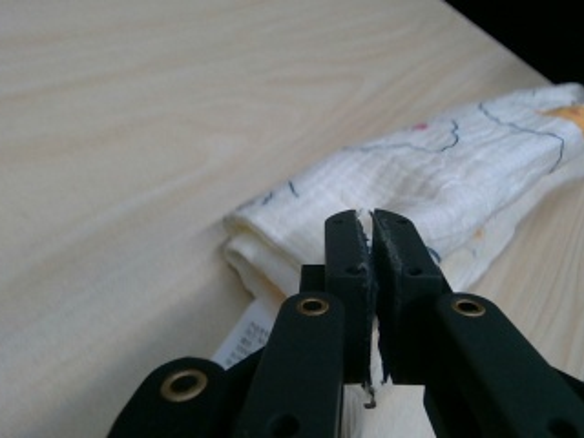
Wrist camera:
<question>Please report the distance between the lens and the cloth seen at column 455, row 165. (in centimetres) Round it. Number only.</question>
<answer>16</answer>
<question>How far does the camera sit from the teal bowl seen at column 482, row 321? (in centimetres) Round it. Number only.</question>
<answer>Not in the image.</answer>
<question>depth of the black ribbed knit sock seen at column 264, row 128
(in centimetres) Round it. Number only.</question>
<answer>Not in view.</answer>
<question>Please tell me whether point column 480, row 73 or point column 150, row 145 is farther from the camera.</question>
<answer>point column 480, row 73</answer>
<question>Tell me the distance from the viewpoint to point column 294, row 179. (in centimetres) Round it. Number only.</question>
<answer>15</answer>
